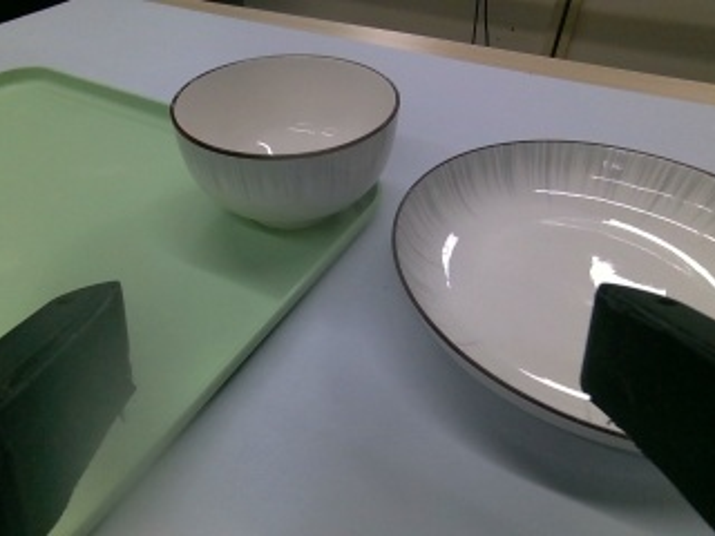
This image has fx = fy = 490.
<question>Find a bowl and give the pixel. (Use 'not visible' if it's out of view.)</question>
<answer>[287, 135]</answer>
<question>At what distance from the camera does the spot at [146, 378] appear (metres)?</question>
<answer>0.194 m</answer>
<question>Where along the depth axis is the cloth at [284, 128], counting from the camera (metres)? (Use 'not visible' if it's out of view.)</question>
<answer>not visible</answer>
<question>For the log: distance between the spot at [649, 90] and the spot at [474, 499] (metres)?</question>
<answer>0.433 m</answer>
